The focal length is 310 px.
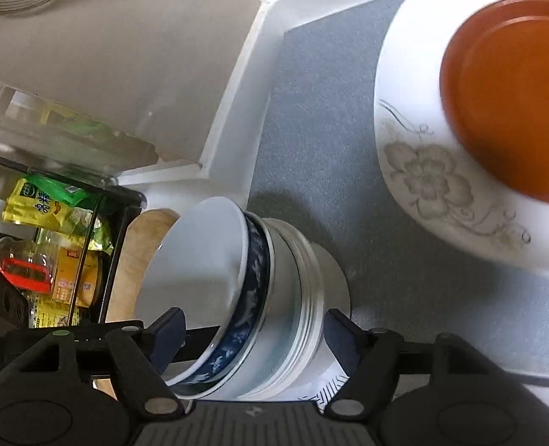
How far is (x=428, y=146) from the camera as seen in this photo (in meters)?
0.165

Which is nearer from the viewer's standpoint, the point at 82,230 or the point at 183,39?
the point at 183,39

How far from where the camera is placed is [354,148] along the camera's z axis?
0.750ft

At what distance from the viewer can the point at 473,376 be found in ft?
0.194

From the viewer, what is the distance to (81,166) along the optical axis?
451 millimetres

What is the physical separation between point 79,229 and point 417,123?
519mm

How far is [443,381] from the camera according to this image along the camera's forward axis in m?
0.060

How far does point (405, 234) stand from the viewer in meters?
0.183

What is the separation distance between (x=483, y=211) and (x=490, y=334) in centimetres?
6.4

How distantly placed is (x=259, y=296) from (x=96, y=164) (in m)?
0.438

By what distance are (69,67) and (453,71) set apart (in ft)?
0.916

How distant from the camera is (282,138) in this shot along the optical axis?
0.925 ft

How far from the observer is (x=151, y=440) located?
4.3 centimetres

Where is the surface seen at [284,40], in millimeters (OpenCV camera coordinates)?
(14, -207, 316)

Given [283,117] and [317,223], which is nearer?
[317,223]

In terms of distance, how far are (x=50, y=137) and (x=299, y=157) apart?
1.218 ft

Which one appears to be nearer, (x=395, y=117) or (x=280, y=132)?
(x=395, y=117)

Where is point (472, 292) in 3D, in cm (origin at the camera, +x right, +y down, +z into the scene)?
(10.7, 3.6, 14.4)

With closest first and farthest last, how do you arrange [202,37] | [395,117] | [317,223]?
1. [395,117]
2. [317,223]
3. [202,37]

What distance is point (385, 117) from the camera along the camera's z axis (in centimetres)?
17.5

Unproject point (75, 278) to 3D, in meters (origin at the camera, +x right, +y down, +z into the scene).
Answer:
(-0.335, 0.091, 0.453)

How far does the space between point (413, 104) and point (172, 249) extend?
17.8cm

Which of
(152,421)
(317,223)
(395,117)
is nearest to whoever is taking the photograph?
(152,421)
